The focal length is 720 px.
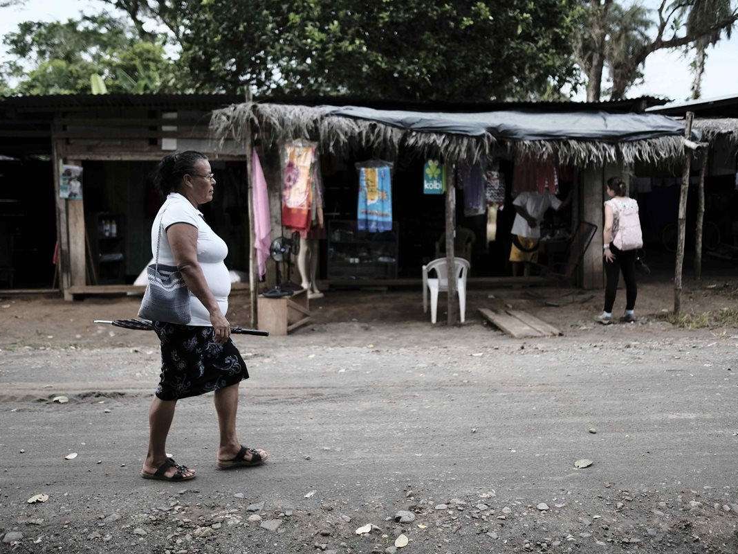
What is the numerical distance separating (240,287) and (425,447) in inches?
305

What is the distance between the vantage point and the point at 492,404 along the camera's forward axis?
16.7 feet

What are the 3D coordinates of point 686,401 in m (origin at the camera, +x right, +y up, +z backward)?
(2.22, -0.87, -5.09)

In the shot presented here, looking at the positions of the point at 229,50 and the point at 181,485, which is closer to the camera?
the point at 181,485

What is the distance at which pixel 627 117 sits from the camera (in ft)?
33.8

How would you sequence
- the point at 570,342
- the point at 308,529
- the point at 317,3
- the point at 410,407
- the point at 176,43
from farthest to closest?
the point at 176,43
the point at 317,3
the point at 570,342
the point at 410,407
the point at 308,529

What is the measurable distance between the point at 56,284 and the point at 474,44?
9076 mm

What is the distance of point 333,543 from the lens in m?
3.07

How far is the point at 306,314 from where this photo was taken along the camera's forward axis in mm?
9534

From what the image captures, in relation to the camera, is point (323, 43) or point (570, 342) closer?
point (570, 342)

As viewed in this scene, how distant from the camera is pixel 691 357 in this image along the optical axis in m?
6.69

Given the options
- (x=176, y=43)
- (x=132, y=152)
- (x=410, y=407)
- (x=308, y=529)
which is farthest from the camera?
(x=176, y=43)

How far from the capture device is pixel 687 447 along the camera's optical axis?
4125 mm

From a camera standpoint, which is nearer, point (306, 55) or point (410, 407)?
point (410, 407)

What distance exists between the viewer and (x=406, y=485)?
3.61m

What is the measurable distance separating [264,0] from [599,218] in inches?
321

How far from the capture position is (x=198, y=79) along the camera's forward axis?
1638 cm

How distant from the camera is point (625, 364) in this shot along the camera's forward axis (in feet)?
21.2

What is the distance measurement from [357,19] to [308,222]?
20.2 feet

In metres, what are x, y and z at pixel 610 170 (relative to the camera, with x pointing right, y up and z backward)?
(3.97, 1.76, -11.94)

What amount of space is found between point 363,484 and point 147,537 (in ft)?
3.51

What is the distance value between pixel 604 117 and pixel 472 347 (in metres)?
4.57

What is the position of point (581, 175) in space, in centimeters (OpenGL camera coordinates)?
(352, 168, -1202)
